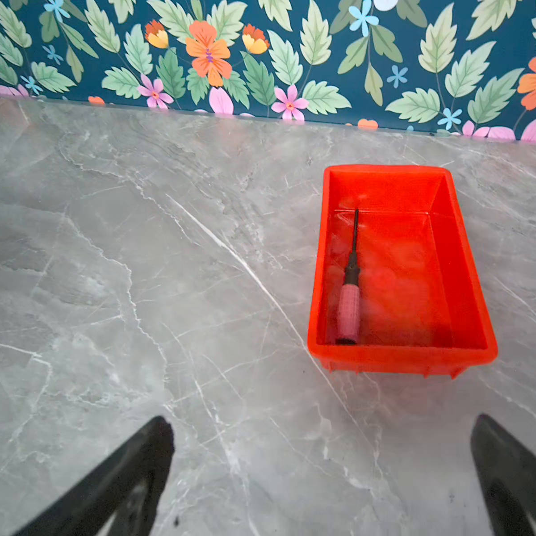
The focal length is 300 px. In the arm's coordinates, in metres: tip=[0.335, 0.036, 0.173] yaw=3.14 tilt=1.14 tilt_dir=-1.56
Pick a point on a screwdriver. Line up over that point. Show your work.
Screwdriver: pixel (350, 297)
Going straight down, the gripper lands at: (313, 485)
Offset right in the image ~ 0.037 m
Offset up in the image ~ 0.130 m
Image right, in the arm's axes = (cos(yaw), sin(yaw)) = (cos(3.14), sin(3.14)) = (-1.000, 0.002)
Image up, in the arm's axes = (-sin(yaw), cos(yaw)) = (-0.002, -1.000)
Move = offset right * image right + offset up * image up = 0.037 * (-1.000, 0.002) + 0.130 * (-0.002, -1.000) = (-0.037, -0.130) m
Target = tip + move = (0.335, 0.036) + (-0.037, -0.130) = (0.298, -0.094) m
Length of the move = sqrt((-0.037)**2 + (-0.130)**2) = 0.135 m
Lined up before moving (within 0.02 m)? 0.135 >= 0.02, so no
